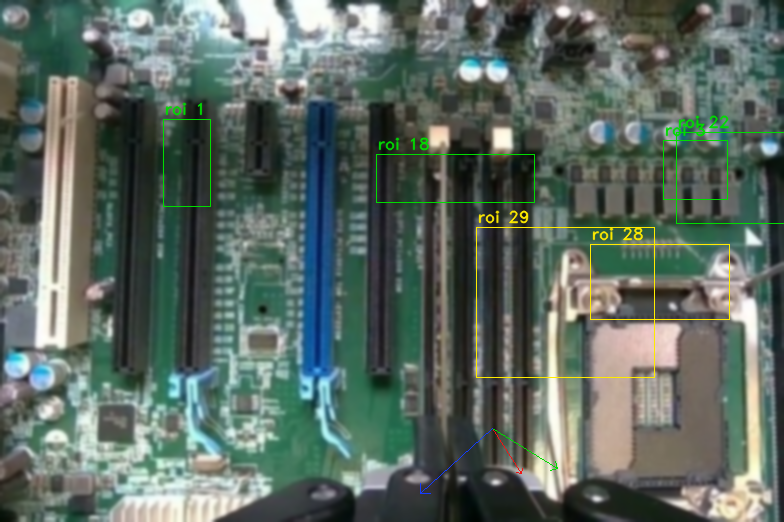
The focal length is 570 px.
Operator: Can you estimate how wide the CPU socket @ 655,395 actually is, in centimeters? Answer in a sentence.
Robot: I'd put it at 5.0 cm.
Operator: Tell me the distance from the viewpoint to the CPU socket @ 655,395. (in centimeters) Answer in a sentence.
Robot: It's roughly 19.8 cm from the lens.
